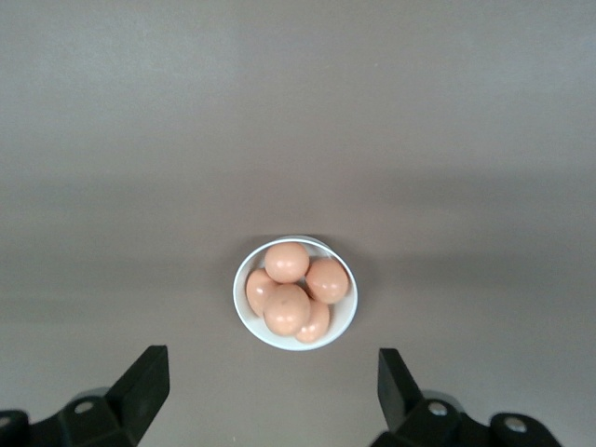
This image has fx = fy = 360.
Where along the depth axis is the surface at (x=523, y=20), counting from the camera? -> 305 millimetres
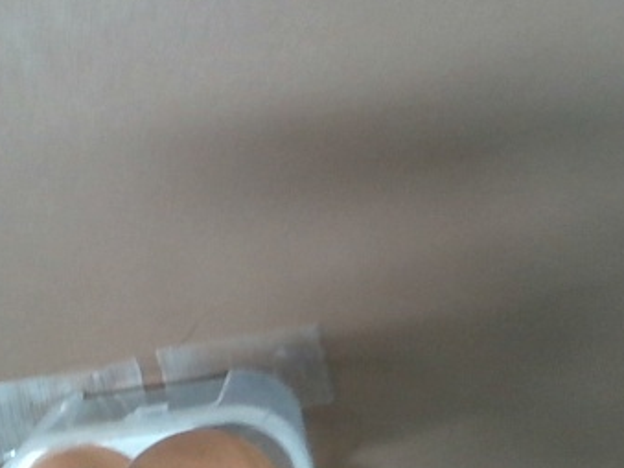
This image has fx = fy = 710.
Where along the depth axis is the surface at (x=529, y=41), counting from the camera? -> 223 millimetres
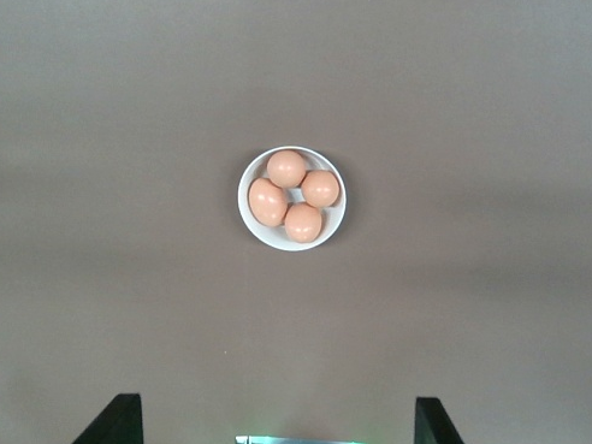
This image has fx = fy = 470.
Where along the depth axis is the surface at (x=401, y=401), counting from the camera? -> 646 millimetres
